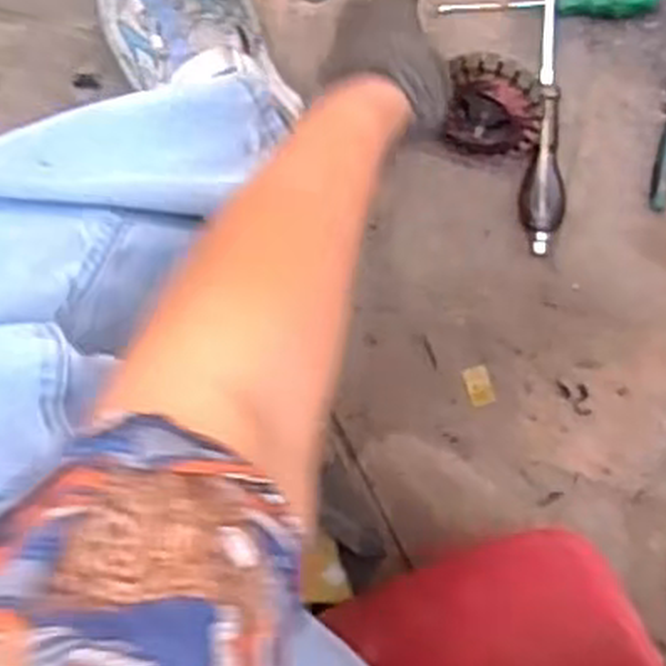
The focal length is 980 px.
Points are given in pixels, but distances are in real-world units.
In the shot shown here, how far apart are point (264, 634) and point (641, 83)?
21.22 inches

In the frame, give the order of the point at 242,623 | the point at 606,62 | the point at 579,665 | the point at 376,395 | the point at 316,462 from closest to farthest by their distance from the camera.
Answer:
the point at 242,623 < the point at 316,462 < the point at 579,665 < the point at 606,62 < the point at 376,395

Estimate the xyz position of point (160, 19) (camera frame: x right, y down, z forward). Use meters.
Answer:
(-0.115, -0.210, 0.660)

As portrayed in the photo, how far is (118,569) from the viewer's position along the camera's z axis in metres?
0.244

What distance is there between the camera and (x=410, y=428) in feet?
2.427

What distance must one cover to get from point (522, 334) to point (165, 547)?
1.637ft

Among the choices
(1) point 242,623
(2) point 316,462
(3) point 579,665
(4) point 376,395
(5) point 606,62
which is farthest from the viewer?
(4) point 376,395

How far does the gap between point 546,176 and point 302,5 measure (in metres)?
0.217

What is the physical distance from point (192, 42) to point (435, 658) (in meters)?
0.410

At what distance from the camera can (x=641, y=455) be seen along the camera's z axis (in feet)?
2.320

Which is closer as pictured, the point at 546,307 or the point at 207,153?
the point at 207,153

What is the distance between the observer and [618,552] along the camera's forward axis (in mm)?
716

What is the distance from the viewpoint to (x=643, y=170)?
67.5 cm

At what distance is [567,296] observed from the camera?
702 millimetres

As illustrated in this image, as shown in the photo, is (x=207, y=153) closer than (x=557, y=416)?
Yes

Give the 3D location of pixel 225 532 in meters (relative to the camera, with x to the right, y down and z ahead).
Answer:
(-0.027, 0.052, 0.259)

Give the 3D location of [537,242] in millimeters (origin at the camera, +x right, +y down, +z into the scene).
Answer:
(146, -64, 684)

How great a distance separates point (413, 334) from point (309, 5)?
0.252 m

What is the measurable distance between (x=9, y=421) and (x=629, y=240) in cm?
48.3

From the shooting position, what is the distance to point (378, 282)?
0.721 m

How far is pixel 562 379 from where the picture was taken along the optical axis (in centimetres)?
71.2

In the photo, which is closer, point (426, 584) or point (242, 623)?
point (242, 623)

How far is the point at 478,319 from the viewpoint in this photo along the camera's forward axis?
716 millimetres
